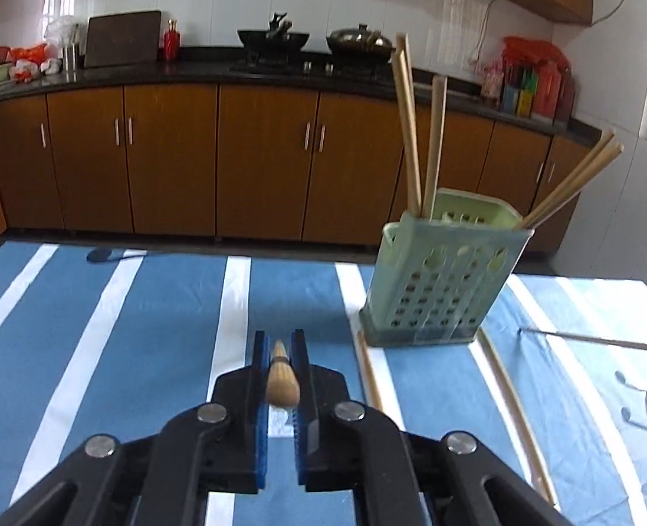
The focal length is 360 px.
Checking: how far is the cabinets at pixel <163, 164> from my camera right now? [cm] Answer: 131.6 centimetres.
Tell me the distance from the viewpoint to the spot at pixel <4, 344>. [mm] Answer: 243 millimetres.
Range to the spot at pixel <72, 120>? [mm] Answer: 1126 millimetres.
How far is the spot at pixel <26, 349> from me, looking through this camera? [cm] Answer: 24.9 centimetres.
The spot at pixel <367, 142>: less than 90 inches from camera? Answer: Yep.
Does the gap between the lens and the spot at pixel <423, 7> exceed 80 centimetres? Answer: Yep.
